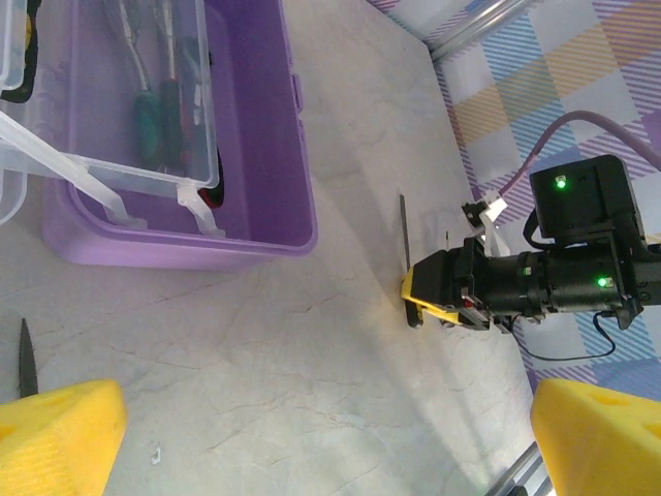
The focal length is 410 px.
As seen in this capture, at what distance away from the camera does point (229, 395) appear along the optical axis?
0.899ft

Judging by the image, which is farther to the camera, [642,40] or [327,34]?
[642,40]

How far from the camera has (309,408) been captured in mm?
318

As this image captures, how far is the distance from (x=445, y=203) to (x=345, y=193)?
23.8 cm

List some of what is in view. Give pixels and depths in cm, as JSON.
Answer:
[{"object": "green-handled screwdriver", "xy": [150, 118], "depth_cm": 27.3}, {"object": "thin file", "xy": [405, 233], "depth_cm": 50.2}]

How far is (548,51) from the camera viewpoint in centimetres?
69.8

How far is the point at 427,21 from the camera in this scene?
0.749 metres

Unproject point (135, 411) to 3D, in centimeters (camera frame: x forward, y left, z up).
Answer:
(23.0, 10.8, -9.3)

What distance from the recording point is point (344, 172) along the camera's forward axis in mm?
449

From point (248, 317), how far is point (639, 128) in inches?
25.95

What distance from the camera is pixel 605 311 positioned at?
338 millimetres

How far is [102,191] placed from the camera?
170mm

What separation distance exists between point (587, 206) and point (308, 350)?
25.0 cm

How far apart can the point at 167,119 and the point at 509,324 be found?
0.367 metres

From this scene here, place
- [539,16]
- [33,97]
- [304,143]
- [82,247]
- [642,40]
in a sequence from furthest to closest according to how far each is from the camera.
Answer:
1. [539,16]
2. [642,40]
3. [304,143]
4. [82,247]
5. [33,97]

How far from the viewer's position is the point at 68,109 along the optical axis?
0.183m

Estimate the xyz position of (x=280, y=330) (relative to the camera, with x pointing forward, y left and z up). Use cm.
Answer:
(32.1, 3.5, -6.4)

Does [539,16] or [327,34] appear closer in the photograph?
[327,34]
